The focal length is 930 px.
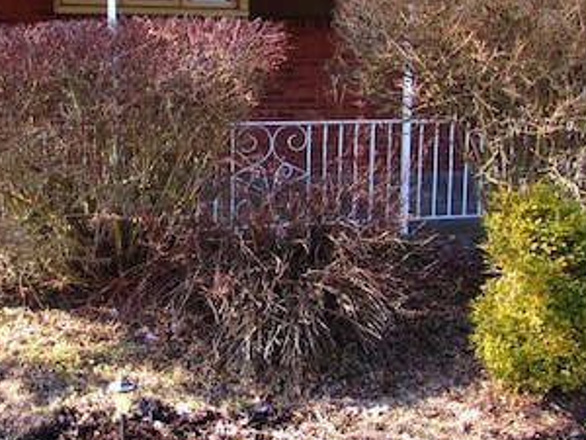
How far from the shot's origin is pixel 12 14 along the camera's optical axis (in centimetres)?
869

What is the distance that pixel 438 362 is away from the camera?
191 inches

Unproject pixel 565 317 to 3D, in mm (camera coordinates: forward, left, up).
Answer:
(4180, -1152, -414)

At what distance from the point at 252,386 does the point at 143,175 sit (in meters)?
1.23

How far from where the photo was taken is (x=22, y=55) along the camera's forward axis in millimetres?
4590

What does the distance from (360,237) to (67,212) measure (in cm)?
155

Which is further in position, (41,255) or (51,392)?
(41,255)

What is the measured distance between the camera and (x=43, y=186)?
188 inches

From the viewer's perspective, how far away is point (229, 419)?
401cm

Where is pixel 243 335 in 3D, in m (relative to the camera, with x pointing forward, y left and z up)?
(4.43, 0.24, -0.54)

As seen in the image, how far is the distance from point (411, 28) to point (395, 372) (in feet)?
6.57

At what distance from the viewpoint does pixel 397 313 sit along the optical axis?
5.04 m

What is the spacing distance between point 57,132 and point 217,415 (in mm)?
1677

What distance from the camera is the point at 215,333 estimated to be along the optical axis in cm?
458

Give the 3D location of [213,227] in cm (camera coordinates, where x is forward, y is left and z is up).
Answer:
(482, 41, -4)

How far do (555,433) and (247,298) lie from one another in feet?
4.82

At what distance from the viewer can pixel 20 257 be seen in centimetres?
500

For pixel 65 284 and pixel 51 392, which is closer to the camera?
pixel 51 392

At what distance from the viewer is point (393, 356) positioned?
4.81 meters

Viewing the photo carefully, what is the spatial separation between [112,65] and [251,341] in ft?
5.07
